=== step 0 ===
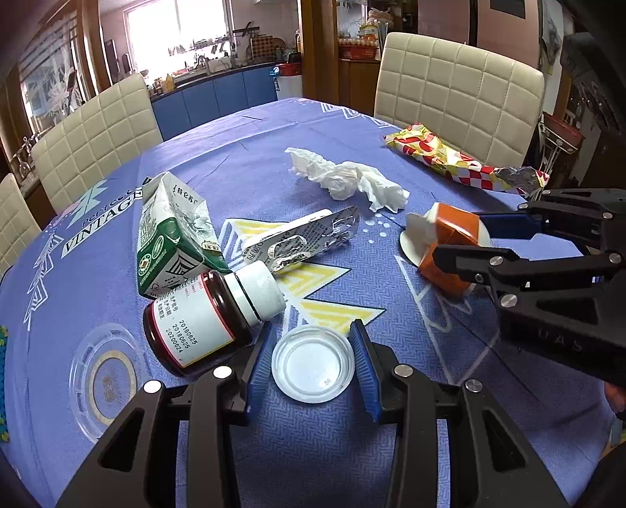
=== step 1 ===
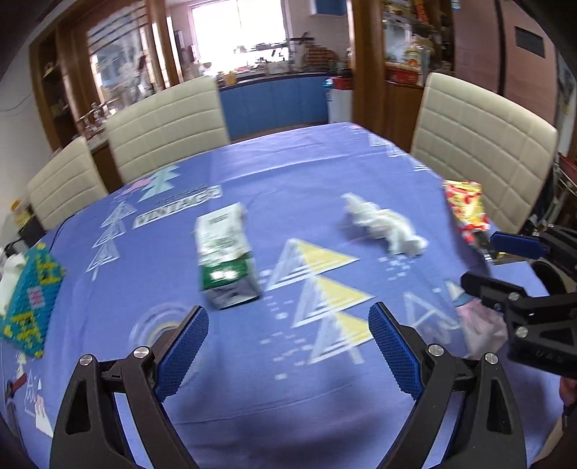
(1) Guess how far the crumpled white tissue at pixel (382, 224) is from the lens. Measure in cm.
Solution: About 21.4 centimetres
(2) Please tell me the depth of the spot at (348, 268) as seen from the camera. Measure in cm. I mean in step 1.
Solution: About 22.0 centimetres
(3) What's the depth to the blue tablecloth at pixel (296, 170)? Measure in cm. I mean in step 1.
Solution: About 36.6 centimetres
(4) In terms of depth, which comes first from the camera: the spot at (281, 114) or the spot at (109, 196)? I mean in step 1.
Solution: The spot at (109, 196)
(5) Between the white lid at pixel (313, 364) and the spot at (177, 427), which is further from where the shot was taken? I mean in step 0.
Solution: The white lid at pixel (313, 364)
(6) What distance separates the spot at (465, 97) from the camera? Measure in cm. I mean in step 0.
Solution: About 32.8 centimetres
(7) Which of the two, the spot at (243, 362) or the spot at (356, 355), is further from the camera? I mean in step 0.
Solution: The spot at (356, 355)
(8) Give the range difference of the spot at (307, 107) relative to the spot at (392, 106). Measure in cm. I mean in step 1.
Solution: About 131.4 centimetres
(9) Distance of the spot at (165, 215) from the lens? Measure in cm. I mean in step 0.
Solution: About 11.9 centimetres
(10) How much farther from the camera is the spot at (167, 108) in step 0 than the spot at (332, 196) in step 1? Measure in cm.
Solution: 159.1 centimetres
